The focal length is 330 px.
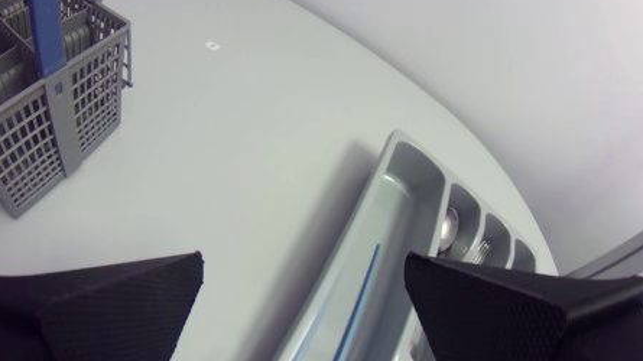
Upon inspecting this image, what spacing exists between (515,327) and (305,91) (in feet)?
1.35

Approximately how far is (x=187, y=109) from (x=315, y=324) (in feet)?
0.82

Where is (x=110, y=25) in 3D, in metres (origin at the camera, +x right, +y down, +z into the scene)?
(-0.158, -0.118, 0.191)

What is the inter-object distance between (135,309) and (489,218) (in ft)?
1.35

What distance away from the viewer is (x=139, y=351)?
0.198 ft

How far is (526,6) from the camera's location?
432 millimetres

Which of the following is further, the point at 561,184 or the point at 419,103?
the point at 561,184

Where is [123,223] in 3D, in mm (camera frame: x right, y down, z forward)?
(-161, 35, 232)

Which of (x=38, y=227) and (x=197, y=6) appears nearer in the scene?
(x=38, y=227)

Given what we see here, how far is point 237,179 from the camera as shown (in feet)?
1.01

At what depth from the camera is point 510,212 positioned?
527 mm

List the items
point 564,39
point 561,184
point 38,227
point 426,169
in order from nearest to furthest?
point 38,227 < point 426,169 < point 564,39 < point 561,184

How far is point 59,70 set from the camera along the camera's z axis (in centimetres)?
14.3

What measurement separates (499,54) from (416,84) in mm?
182

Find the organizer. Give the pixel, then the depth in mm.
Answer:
[396,181], 406 mm

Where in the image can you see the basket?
(18, 78)

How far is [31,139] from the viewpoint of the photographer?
152 mm

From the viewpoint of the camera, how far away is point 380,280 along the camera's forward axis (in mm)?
318

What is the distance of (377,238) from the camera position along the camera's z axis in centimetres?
34.8
